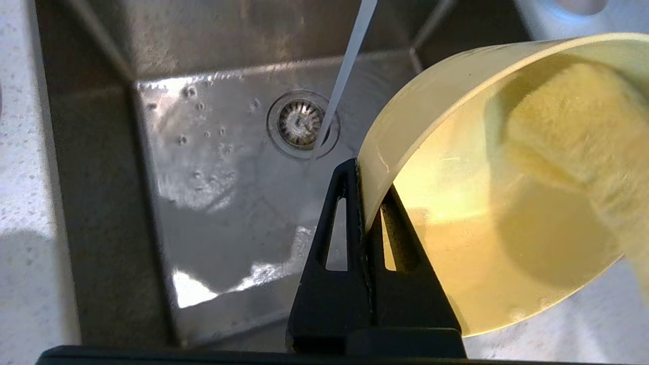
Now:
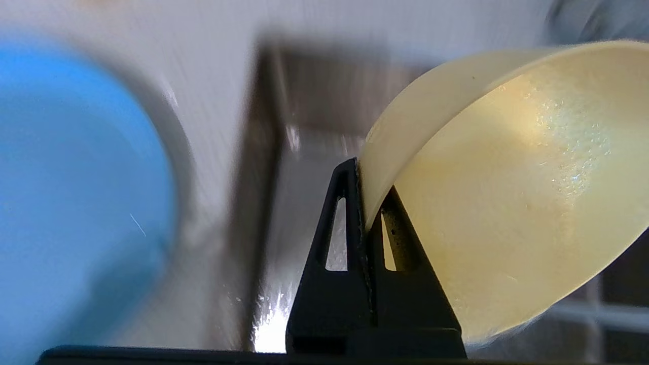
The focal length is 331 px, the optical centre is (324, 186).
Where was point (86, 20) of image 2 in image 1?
out of view
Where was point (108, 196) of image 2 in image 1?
out of view
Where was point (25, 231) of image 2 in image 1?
out of view
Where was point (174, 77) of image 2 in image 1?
out of view
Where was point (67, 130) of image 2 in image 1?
out of view
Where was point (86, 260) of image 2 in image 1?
out of view
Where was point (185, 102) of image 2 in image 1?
out of view
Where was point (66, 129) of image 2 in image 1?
out of view
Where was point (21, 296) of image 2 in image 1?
out of view
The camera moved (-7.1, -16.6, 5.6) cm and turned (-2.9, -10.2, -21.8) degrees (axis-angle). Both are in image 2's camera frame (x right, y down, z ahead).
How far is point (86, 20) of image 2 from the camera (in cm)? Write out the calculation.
In image 1: out of view, so can't triangulate
Depth ≈ 25.2 cm
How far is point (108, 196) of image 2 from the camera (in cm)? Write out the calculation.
In image 1: out of view, so can't triangulate
Depth ≈ 22.6 cm
